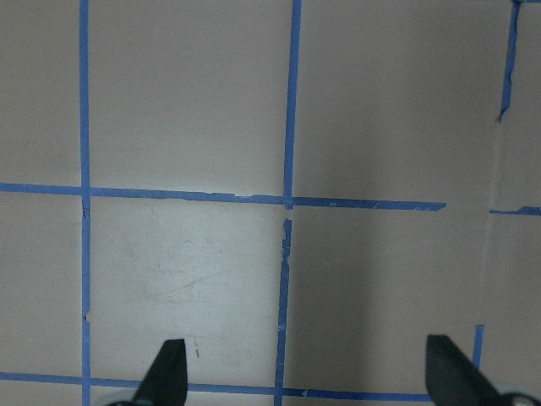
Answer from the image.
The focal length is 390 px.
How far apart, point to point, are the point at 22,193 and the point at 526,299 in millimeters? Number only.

616

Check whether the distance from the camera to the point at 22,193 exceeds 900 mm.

no

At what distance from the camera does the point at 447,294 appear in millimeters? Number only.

472

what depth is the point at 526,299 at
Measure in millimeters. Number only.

472

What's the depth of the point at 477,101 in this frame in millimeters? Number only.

447

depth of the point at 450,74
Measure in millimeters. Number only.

444

